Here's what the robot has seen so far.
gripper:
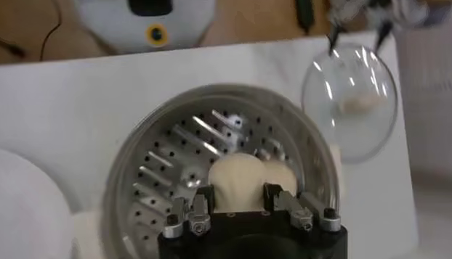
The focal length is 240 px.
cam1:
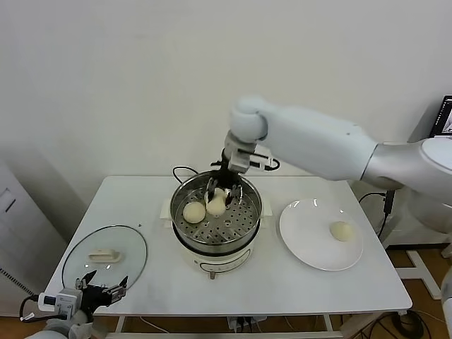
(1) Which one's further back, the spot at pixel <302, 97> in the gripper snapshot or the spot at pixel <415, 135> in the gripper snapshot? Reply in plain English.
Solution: Between the spot at pixel <302, 97> in the gripper snapshot and the spot at pixel <415, 135> in the gripper snapshot, the object deeper in the scene is the spot at pixel <415, 135> in the gripper snapshot.
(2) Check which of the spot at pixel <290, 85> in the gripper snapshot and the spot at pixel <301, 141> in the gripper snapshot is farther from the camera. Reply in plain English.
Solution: Between the spot at pixel <290, 85> in the gripper snapshot and the spot at pixel <301, 141> in the gripper snapshot, the object deeper in the scene is the spot at pixel <290, 85> in the gripper snapshot.
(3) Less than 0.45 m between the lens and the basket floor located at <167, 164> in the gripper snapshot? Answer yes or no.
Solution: yes
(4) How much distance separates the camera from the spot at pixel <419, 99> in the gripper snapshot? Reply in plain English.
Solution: Along the camera's viewing axis, the spot at pixel <419, 99> in the gripper snapshot is 0.848 m out.
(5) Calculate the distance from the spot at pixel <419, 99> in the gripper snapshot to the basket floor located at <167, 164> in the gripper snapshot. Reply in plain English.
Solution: The vector from the spot at pixel <419, 99> in the gripper snapshot to the basket floor located at <167, 164> in the gripper snapshot has a length of 0.944 m.
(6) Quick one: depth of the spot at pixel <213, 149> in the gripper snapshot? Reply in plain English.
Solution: The spot at pixel <213, 149> in the gripper snapshot lies at roughly 0.353 m from the camera.
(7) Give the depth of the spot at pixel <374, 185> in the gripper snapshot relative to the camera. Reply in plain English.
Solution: Measured from the camera, the spot at pixel <374, 185> in the gripper snapshot is 0.621 m away.
